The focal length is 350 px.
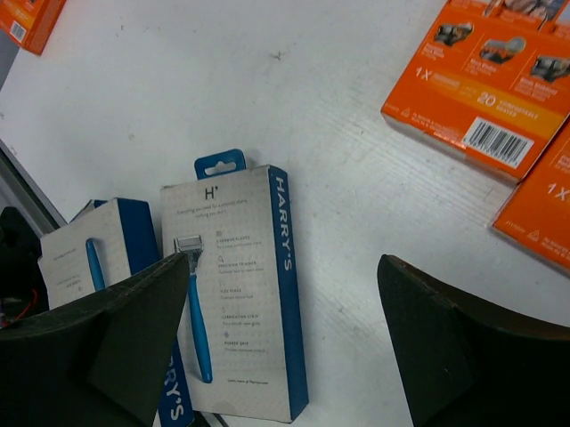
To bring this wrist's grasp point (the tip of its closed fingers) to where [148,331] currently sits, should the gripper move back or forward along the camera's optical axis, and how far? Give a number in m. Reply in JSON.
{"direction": "back", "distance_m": 0.042}

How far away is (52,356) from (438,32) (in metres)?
0.266

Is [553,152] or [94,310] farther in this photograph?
[553,152]

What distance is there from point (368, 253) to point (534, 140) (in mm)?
126

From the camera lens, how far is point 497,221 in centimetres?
21.0

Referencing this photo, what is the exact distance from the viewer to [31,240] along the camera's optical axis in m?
0.445

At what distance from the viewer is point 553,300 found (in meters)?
0.211

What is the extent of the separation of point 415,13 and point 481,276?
0.197 meters

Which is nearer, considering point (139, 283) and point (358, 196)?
point (139, 283)

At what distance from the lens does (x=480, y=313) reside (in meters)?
0.081

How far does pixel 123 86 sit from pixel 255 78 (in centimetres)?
17.6

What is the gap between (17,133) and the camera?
0.486 metres

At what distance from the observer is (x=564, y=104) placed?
0.198 meters

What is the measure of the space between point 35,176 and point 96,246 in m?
0.254

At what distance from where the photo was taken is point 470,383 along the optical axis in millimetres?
73

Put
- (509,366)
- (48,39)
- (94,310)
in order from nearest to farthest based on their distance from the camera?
(509,366)
(94,310)
(48,39)

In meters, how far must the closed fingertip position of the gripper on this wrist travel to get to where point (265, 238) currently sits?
0.114

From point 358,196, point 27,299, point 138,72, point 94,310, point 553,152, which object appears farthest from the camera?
point 27,299

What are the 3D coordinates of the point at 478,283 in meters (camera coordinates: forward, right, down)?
(0.230, 0.129, 0.047)

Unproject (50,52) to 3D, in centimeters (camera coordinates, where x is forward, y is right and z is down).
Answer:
(46.6, -31.3, -21.6)

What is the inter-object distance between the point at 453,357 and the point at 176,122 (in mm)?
337

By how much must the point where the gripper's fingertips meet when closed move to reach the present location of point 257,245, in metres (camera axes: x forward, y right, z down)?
(0.115, -0.016, 0.007)

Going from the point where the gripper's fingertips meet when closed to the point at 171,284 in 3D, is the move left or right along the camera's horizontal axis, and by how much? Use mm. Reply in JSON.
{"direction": "left", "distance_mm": 38}

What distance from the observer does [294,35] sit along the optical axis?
12.01 inches

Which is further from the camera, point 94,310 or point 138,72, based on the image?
point 138,72

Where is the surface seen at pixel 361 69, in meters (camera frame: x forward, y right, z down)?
(0.277, 0.062, -0.113)

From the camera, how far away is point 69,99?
439 mm
